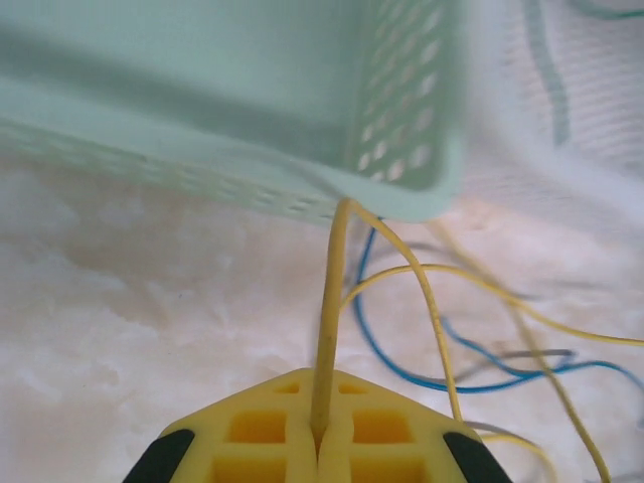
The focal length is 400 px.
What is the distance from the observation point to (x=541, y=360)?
22.9 cm

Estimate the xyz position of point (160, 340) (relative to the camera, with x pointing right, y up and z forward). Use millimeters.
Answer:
(-66, -41, 168)

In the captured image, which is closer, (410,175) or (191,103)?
(410,175)

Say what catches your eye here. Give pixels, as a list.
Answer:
- yellow cable (329, 302)

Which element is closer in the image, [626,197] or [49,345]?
[626,197]

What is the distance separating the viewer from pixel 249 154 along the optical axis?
107 millimetres

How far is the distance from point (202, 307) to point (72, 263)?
0.056 metres

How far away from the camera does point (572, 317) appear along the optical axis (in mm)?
241

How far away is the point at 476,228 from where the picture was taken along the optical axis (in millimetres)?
229

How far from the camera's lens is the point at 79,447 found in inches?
6.04

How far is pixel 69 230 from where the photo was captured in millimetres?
165

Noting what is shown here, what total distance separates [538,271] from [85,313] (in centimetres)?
24.3

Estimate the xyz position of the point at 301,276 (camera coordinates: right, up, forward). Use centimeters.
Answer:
(-0.7, -1.5, 19.2)

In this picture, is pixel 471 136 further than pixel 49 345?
No

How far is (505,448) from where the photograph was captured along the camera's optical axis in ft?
0.695

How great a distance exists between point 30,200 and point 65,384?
0.076 metres

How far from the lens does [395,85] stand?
0.173 meters

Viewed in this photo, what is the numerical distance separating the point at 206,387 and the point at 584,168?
0.531ft
